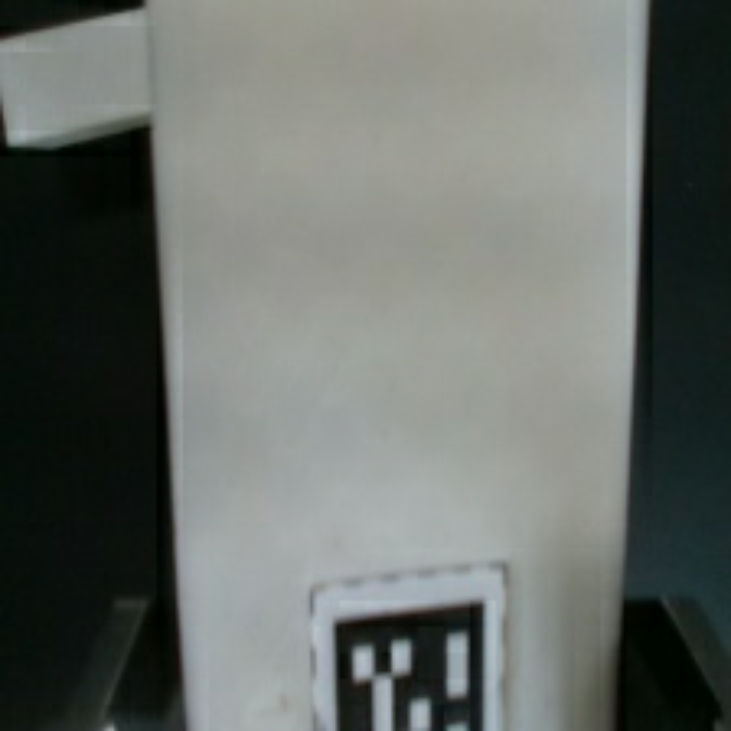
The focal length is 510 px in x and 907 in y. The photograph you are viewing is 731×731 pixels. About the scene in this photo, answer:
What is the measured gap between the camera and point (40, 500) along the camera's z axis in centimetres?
22.6

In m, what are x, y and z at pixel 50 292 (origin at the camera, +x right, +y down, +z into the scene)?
(-0.133, -0.016, 0.215)

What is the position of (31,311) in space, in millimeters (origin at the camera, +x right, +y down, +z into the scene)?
(-142, -11, 216)

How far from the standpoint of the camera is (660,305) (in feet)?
0.767

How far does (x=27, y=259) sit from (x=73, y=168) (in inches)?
1.15

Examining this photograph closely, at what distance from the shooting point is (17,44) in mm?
175

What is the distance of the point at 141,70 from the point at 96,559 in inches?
4.96

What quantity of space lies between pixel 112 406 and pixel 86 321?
0.89 inches

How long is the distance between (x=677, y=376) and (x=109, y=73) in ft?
0.808

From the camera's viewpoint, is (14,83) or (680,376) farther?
(680,376)

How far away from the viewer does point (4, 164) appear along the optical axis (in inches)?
8.21

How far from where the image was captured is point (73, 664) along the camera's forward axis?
0.236 m

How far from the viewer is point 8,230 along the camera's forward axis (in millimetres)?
211

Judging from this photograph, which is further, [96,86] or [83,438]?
[83,438]

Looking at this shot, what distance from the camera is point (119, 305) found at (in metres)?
0.218

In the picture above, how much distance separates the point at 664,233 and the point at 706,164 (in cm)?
2.4

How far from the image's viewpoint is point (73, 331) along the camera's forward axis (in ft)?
0.715

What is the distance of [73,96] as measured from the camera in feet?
0.585

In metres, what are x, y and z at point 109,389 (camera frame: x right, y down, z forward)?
(-0.112, 0.007, 0.222)

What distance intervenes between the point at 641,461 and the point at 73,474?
256 mm

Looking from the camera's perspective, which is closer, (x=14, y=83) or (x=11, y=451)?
(x=14, y=83)
